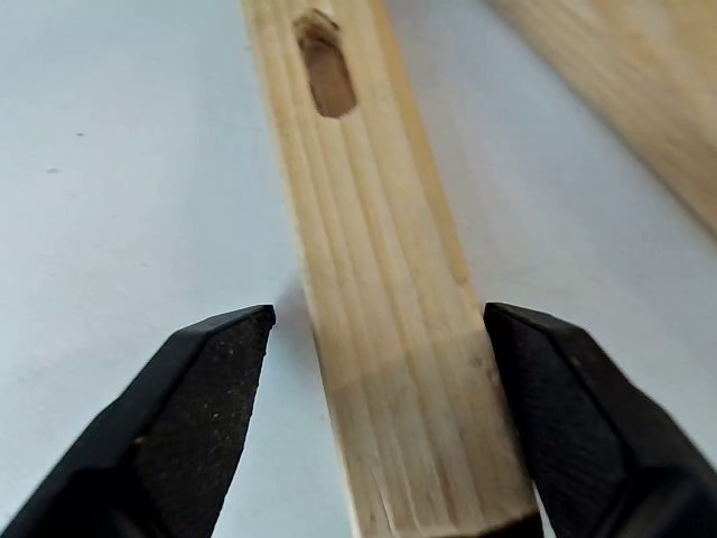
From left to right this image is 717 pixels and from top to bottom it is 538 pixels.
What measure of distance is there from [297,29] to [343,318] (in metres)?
0.096

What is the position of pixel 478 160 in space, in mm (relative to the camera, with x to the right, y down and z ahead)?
(38, -45, 119)

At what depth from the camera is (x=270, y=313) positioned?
0.102 meters

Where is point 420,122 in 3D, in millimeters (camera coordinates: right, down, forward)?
(15, -48, 97)

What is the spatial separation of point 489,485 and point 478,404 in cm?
1.6

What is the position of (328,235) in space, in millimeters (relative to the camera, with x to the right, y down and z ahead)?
(-11, -15, 91)

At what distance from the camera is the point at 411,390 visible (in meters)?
0.078

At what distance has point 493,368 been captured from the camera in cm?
7.8

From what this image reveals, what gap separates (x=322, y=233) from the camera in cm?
9.1

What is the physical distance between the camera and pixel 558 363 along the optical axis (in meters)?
0.064

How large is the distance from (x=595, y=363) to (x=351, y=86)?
0.097m

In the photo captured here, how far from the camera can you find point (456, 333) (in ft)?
0.262

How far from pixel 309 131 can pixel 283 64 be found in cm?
2.9

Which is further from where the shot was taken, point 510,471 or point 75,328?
point 75,328

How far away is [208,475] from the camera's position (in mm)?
68

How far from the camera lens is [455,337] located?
0.261 feet

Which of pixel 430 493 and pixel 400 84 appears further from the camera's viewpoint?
pixel 400 84

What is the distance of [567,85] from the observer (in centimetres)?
12.7

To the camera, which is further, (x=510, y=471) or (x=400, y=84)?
(x=400, y=84)

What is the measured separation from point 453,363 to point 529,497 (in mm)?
30

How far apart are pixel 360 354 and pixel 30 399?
105 mm
